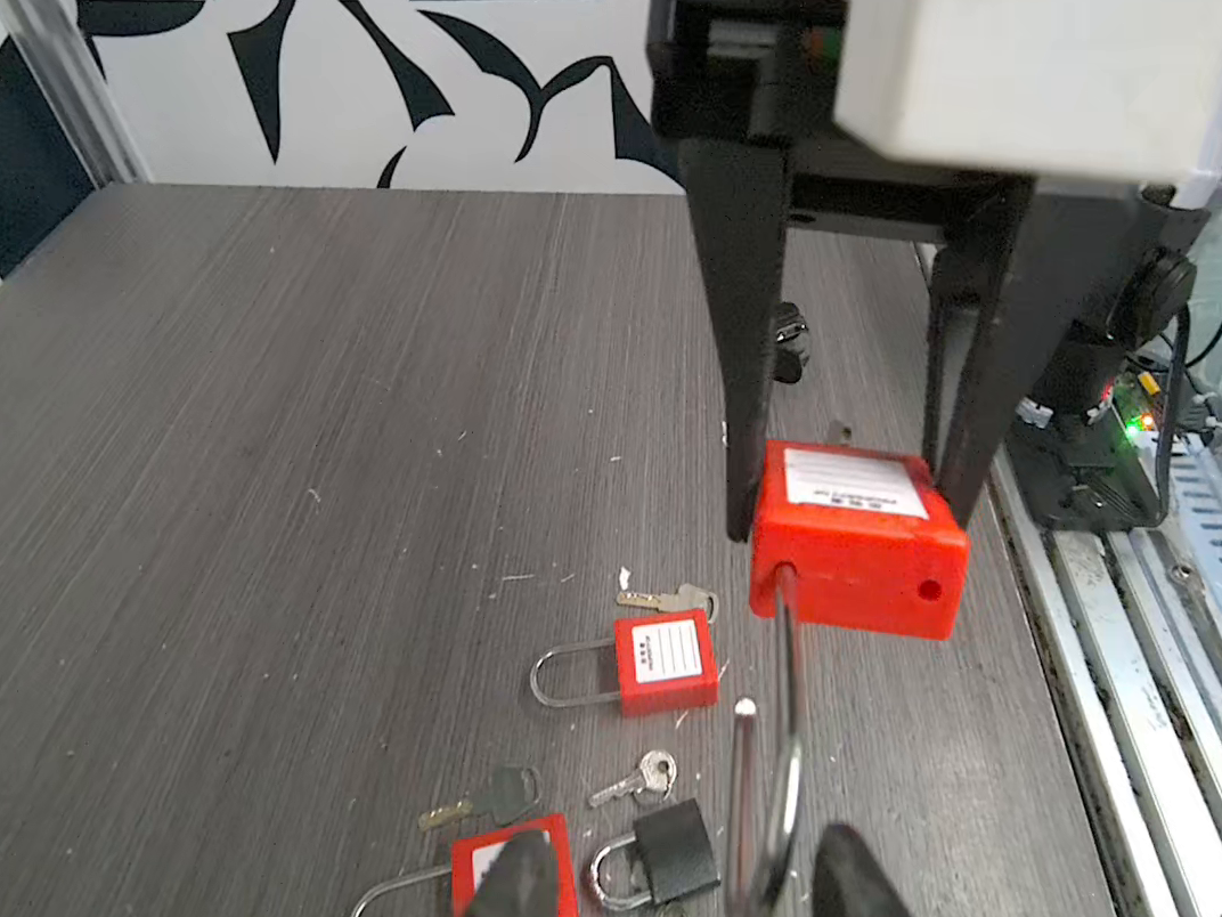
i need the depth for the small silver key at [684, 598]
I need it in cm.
approximately 40.2 centimetres
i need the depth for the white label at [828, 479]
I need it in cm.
approximately 15.7 centimetres
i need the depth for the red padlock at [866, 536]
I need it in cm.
approximately 14.0 centimetres
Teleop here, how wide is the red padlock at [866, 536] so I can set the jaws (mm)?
approximately 39 millimetres
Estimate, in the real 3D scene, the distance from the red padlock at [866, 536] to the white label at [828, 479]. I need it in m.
approximately 0.020 metres
